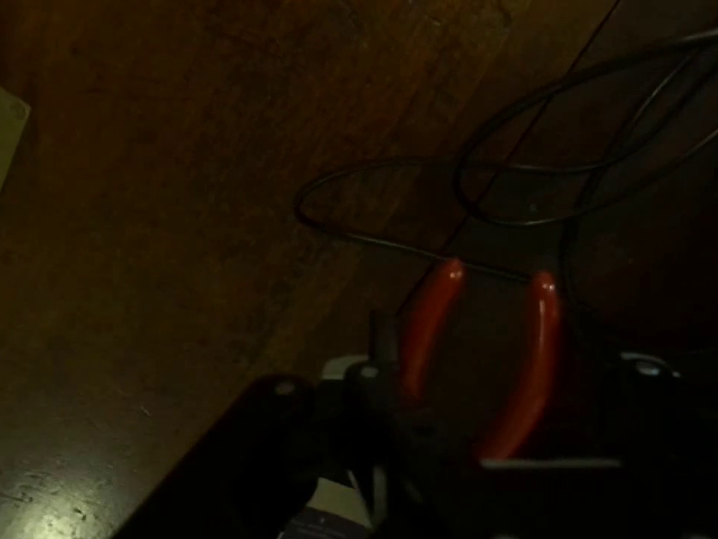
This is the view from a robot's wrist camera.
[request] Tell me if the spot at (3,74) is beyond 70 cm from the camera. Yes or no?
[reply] no
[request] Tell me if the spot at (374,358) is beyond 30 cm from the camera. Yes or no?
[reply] no
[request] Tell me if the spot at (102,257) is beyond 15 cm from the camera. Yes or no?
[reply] yes
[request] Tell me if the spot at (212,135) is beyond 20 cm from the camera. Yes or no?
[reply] yes
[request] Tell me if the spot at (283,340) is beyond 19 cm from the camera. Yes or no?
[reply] yes
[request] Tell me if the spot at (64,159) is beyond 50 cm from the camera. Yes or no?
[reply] no
